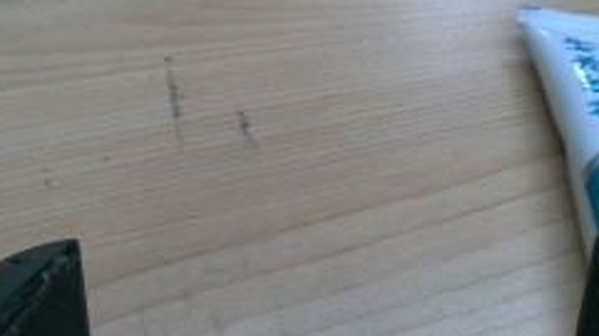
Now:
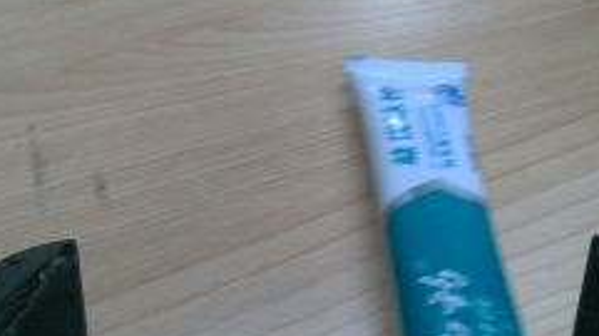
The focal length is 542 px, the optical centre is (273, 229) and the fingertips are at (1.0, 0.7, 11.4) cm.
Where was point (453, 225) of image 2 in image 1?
out of view
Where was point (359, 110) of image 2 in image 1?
[537, 63]
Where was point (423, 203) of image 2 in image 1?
out of view
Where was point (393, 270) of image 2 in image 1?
[596, 232]
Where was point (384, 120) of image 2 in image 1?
[575, 71]
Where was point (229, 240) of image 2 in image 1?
[391, 190]
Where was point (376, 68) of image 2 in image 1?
[554, 19]
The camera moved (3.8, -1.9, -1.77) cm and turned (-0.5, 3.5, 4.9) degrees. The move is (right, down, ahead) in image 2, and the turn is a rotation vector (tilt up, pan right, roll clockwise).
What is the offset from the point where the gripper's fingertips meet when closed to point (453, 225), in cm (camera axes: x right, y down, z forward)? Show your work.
Match in image 1: out of view, so can't triangulate
Depth by eye ~ 15.7 cm
Right of the camera = (x - centre x) * depth / focal length = (453 - 273) * 15.7 / 542 = 5.2 cm
Down from the camera = (y - centre y) * depth / focal length = (225 - 229) * 15.7 / 542 = -0.1 cm
From the fingertips = (right, down, depth) - fingertips = (5.2, -0.1, 15.7) - (1.0, 0.7, 11.4) = (4.2, -0.8, 4.3) cm
Would the fingertips close on that exact spot? no
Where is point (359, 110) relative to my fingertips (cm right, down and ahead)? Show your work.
Match in image 1: (537, 63)
Lens distortion: small
Corrected for the turn = (537, 63) rotated by (0.5, -3.5, -4.9) degrees = (483, 42)
Parallax in x = 483 - 359 = 124 px
Pixels from centre = 483 - 273 = 210 px
Depth = (focal length * move right - pixels from centre * move ahead) / parallax = (542 * 3.8 - 210 * (-1.77)) / 124 = (2059.6 - (-371.7)) / 124 = 2431.3 / 124 = 19.6 cm
Right of the camera = (x - centre x) * depth / focal length = (359 - 273) * 19.6 / 542 = 3.1 cm
Down from the camera = (y - centre y) * depth / focal length = (110 - 229) * 19.6 / 542 = -4.3 cm
From the fingertips = (right, down, depth) - fingertips = (3.1, -4.3, 19.6) - (1.0, 0.7, 11.4) = (2.1, -5.0, 8.2) cm
Would the fingertips close on that exact spot? no
